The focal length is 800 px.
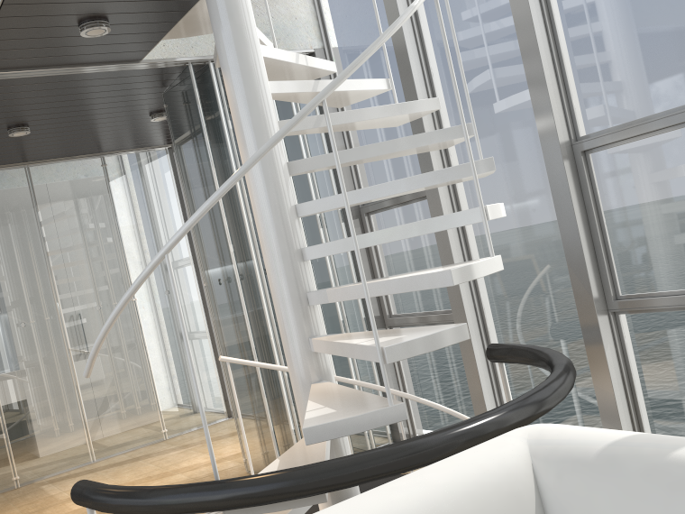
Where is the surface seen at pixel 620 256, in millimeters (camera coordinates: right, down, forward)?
(1291, -2, 3776)

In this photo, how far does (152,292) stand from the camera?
737 cm

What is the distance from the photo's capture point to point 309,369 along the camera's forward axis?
3.56 metres

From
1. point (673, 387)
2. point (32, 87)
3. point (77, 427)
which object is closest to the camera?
point (673, 387)

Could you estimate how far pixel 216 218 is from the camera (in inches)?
196

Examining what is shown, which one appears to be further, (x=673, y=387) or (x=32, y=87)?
(x=32, y=87)

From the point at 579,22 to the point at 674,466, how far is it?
7.93ft

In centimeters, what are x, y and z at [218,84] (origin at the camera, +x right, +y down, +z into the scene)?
(-78, -108, 498)

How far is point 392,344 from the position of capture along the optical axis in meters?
2.75

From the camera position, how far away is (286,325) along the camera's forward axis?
141 inches

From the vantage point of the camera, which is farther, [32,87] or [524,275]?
[32,87]

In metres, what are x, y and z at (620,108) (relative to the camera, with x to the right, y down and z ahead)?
(1.24, -0.66, 3.63)

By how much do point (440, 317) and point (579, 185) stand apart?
1.37 metres

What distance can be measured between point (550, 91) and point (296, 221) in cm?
135

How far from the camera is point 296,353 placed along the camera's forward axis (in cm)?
357

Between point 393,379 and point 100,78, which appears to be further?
point 393,379

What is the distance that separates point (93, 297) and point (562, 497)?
5699 millimetres

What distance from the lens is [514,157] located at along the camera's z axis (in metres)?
4.20

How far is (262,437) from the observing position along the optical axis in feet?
16.6

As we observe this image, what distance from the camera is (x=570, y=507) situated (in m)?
2.12

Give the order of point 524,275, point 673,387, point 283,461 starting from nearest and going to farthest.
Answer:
point 283,461, point 673,387, point 524,275

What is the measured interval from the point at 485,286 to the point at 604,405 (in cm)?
99

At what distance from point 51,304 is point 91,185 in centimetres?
113
